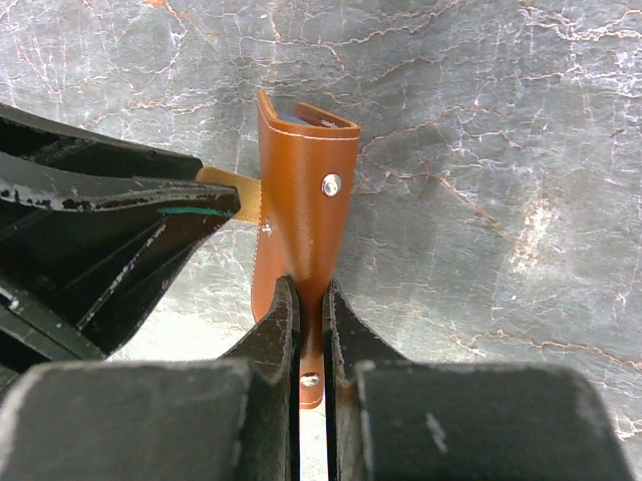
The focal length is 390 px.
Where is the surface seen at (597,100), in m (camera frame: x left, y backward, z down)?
(-0.097, -0.135, -0.049)

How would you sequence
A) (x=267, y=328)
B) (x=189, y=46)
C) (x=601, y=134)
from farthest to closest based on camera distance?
(x=189, y=46), (x=601, y=134), (x=267, y=328)

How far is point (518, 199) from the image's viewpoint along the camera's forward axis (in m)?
0.152

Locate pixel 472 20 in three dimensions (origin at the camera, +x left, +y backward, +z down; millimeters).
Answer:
(-57, -144, -82)

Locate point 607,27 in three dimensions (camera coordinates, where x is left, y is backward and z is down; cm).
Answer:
(-9.6, -13.0, -7.1)

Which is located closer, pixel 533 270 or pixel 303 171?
pixel 303 171

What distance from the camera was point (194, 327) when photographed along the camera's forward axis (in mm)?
233

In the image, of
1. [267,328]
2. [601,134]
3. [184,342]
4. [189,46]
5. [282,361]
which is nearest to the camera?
[282,361]

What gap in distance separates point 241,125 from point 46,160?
87mm

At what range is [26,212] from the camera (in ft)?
0.328

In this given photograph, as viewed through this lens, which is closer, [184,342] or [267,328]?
[267,328]

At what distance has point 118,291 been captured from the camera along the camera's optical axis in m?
0.141

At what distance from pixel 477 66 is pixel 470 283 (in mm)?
86

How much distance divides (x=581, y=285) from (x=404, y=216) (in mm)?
72

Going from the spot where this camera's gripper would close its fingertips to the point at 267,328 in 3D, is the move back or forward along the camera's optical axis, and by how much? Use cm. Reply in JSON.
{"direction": "back", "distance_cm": 5.4}

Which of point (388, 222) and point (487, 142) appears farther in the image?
point (388, 222)

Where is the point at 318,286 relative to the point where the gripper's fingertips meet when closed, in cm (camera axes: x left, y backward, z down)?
(-0.2, 2.6, -0.4)

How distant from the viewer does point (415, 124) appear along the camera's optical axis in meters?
0.160

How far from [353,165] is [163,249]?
0.261ft

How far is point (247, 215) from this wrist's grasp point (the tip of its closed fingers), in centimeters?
5.4

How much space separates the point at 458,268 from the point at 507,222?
0.087ft

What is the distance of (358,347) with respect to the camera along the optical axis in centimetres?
8.4

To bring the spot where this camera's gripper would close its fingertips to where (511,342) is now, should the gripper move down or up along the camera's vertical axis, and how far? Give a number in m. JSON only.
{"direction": "down", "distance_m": 0.025}

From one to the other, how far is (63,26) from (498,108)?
0.236 meters

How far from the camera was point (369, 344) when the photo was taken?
0.279 ft

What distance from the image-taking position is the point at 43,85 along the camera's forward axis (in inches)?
9.34

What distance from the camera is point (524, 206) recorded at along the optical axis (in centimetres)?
15.1
